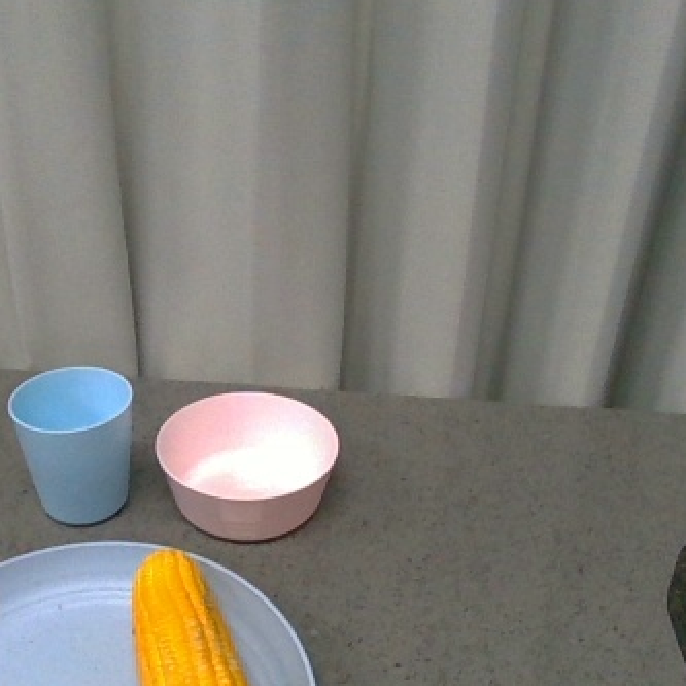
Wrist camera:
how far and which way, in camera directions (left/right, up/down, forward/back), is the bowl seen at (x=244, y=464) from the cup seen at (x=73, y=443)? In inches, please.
right 4.0 inches; down 0.9 inches; forward 3.8 inches
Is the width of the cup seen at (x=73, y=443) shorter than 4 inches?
yep
